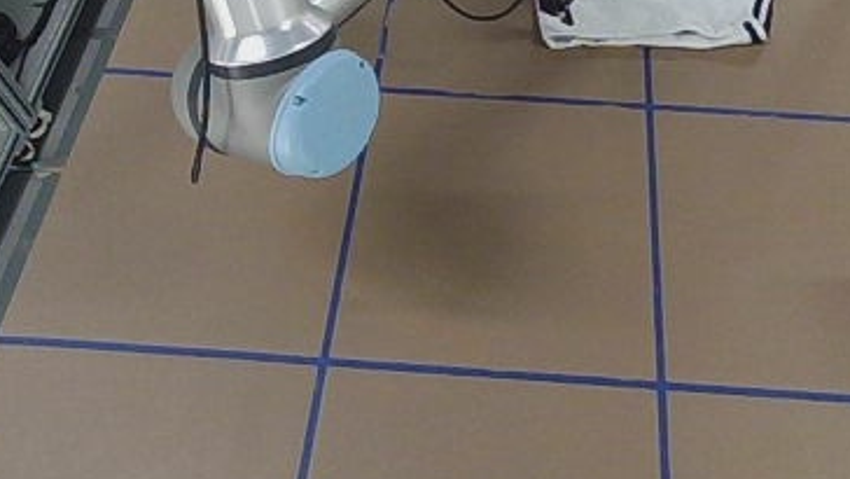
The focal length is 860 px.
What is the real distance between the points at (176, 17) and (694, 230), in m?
0.833
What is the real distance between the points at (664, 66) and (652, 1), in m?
0.110
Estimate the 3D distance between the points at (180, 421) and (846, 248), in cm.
83.9
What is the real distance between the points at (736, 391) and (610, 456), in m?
0.169
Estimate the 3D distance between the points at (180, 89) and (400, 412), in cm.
44.3
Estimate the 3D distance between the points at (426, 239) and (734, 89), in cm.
50.1
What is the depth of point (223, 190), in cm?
115.7
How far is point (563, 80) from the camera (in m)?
1.263
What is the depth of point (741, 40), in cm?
129.8
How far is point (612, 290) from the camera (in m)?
1.073
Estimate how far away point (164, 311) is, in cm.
105.8
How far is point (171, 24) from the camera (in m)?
1.319
